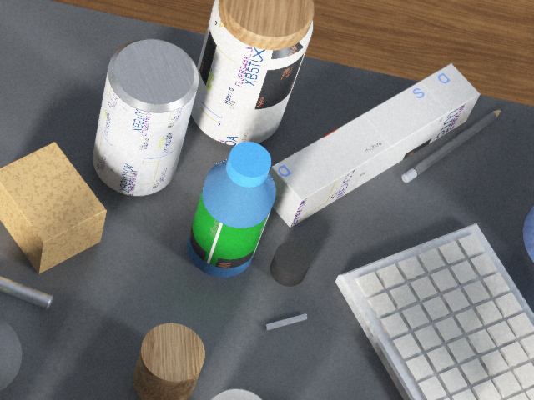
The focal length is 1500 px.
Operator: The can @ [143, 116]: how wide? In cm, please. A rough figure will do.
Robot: 6
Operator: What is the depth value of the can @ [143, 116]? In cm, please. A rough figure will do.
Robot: 107
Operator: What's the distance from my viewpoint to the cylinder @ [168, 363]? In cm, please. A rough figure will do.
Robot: 104
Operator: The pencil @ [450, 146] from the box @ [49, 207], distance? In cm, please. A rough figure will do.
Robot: 35
